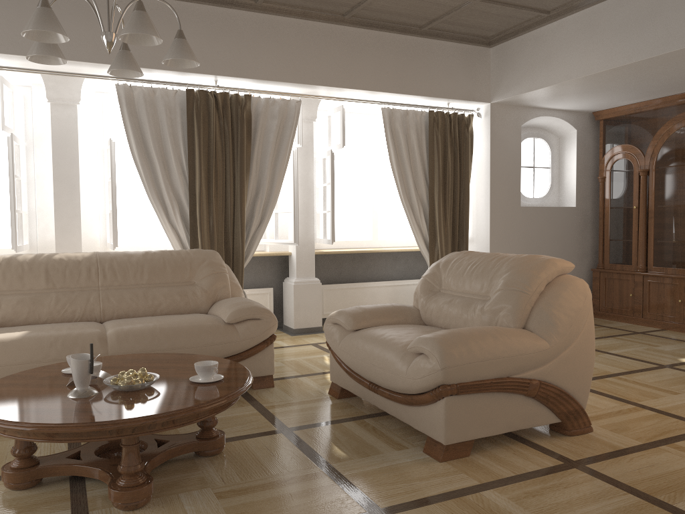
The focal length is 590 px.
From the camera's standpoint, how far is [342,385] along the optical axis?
361 cm

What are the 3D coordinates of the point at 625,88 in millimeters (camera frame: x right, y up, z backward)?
(2608, 1552, -5473)

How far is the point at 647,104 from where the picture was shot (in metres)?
6.02

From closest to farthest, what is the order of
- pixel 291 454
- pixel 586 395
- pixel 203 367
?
pixel 203 367
pixel 291 454
pixel 586 395

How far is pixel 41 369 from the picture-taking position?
2.85 metres

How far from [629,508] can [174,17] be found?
14.6 feet

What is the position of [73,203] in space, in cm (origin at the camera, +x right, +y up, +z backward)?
(-223, 45, -492)

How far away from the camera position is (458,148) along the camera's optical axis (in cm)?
606

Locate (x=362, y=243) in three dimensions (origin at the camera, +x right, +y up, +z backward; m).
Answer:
(0.22, 0.15, -6.65)

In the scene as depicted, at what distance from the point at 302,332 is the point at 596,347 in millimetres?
2669

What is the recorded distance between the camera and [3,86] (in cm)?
463

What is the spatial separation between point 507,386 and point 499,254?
0.93 metres

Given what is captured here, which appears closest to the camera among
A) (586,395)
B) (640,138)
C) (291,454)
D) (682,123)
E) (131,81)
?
(291,454)

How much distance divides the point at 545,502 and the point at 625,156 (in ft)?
16.5

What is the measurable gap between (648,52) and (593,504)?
357cm

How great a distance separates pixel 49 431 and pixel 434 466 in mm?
1572

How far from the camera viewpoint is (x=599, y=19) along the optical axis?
4838 mm

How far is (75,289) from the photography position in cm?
391

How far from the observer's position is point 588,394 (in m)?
3.04

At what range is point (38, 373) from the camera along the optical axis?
2781mm

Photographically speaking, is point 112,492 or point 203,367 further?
point 203,367

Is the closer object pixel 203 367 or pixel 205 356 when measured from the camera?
pixel 203 367

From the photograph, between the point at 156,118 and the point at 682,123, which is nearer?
the point at 156,118
